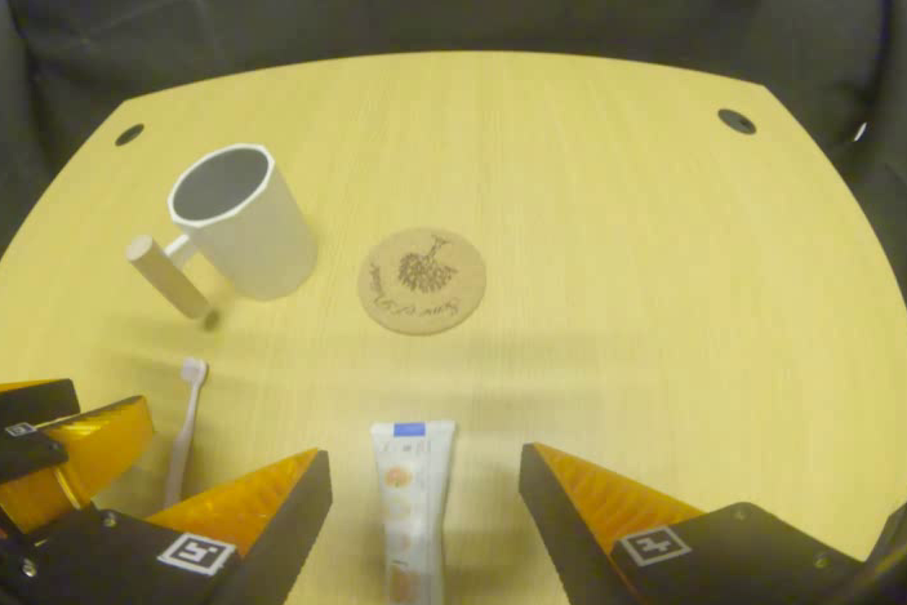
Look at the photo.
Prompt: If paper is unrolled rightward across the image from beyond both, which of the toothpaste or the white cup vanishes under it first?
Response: The white cup.

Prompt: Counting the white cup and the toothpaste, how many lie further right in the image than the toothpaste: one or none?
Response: None.

